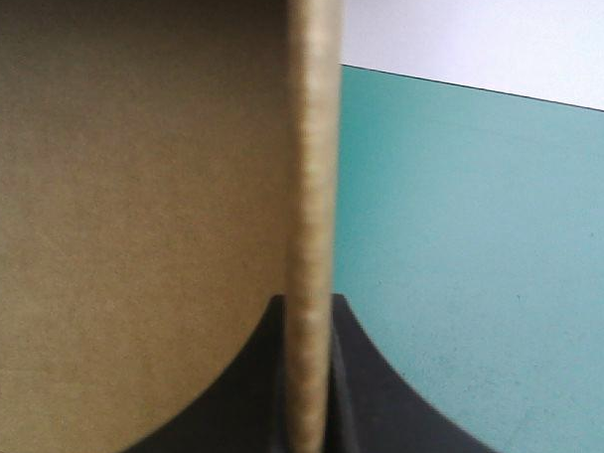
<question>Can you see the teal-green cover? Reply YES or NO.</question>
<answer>YES.</answer>
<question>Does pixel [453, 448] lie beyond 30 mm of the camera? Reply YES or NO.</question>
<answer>YES.</answer>
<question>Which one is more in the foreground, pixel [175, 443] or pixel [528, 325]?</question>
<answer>Pixel [175, 443].</answer>
